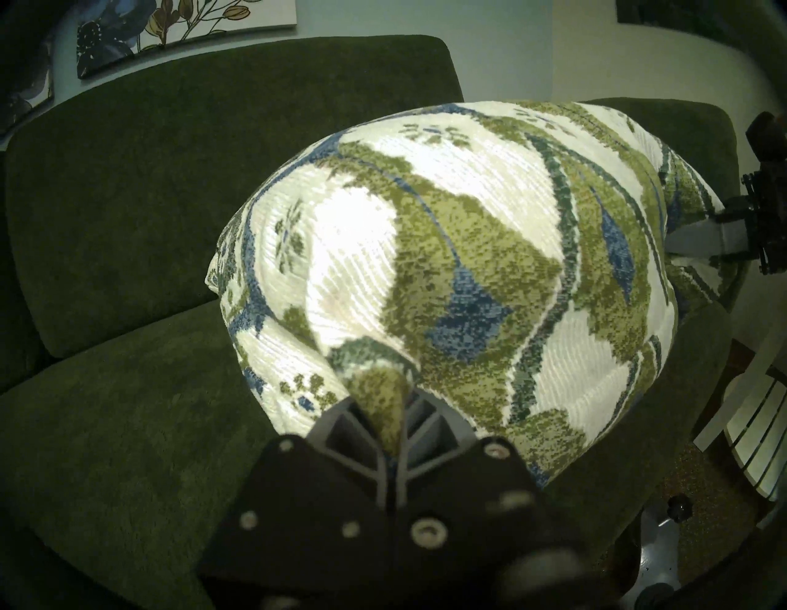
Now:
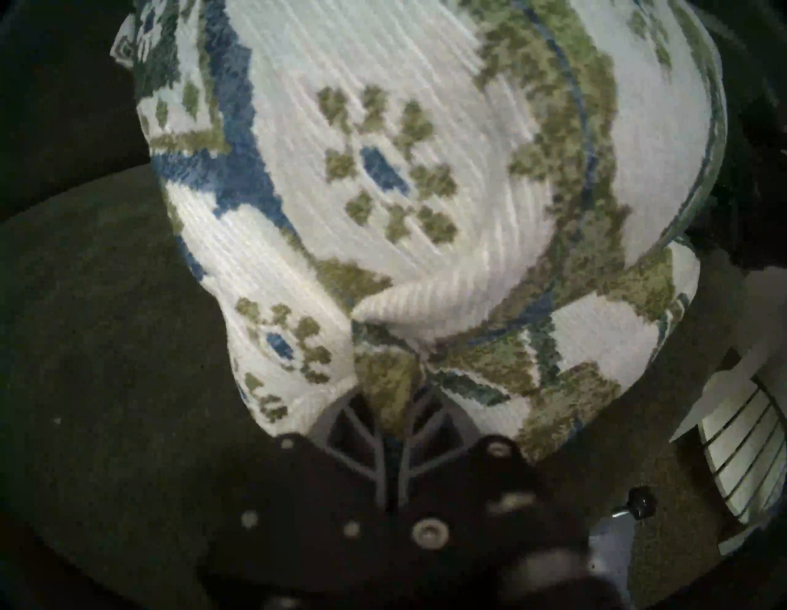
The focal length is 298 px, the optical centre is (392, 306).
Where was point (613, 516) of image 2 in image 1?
[658, 525]
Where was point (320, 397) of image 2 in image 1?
hidden
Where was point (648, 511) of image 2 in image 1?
[686, 514]
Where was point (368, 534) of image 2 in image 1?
on the gripper
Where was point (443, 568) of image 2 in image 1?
on the gripper
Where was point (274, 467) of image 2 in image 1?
on the gripper
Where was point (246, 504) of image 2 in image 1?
on the gripper
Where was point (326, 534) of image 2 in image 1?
on the gripper
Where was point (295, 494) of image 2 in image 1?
on the gripper
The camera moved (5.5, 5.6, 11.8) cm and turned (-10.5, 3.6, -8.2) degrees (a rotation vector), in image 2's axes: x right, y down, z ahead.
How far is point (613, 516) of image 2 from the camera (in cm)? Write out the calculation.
Match in image 1: (658, 525)
Lens distortion: too large to triangulate
Estimated depth ~ 43.2 cm
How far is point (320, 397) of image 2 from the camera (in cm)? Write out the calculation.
Match in image 1: hidden, so can't triangulate
Estimated depth ~ 10.3 cm
